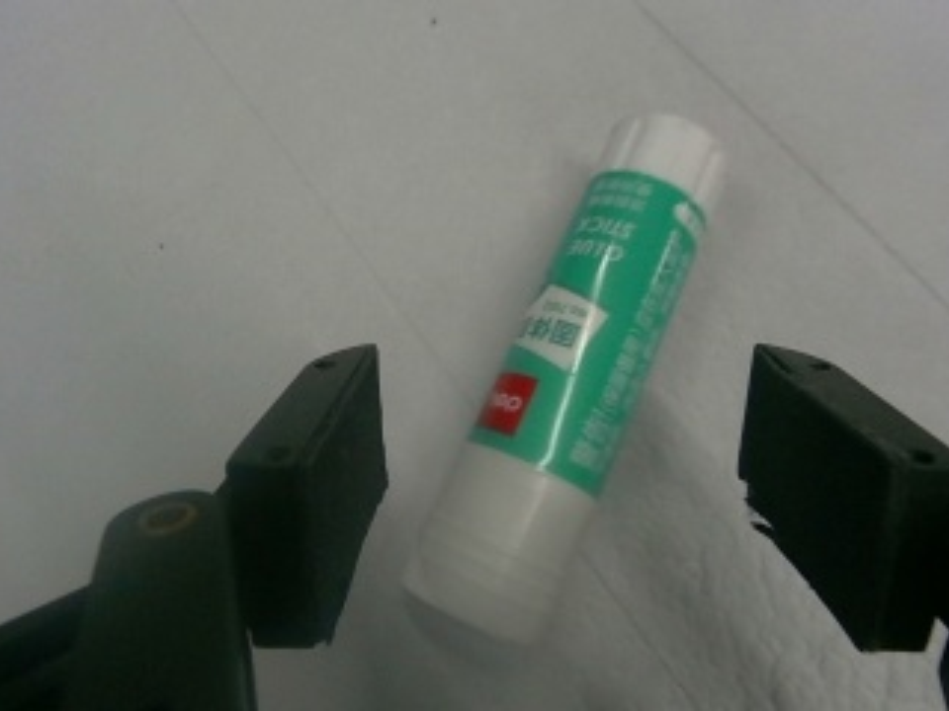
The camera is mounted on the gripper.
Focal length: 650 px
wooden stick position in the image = Not in frame
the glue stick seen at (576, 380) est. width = 2.3 cm
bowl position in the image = Not visible
